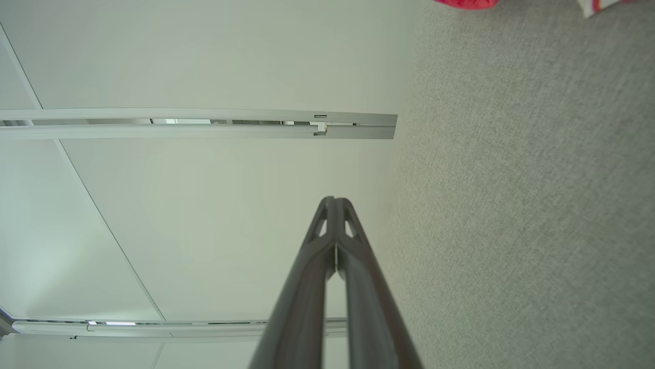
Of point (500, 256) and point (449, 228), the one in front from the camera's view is point (500, 256).
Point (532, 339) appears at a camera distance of 0.146 metres.
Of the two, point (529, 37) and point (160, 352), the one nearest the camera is point (529, 37).
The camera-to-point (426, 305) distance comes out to 0.283 metres.
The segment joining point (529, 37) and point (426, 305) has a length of 0.263 metres.
